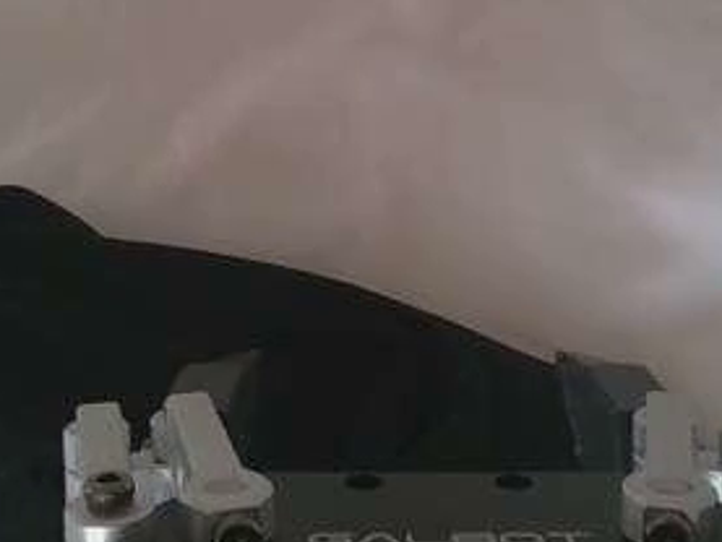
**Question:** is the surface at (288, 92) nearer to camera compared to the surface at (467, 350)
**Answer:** No

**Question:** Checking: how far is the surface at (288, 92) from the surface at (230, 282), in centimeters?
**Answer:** 8.5 cm

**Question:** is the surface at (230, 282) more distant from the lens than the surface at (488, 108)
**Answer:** No

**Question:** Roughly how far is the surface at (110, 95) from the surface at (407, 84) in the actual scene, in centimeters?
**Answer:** 10.0 cm

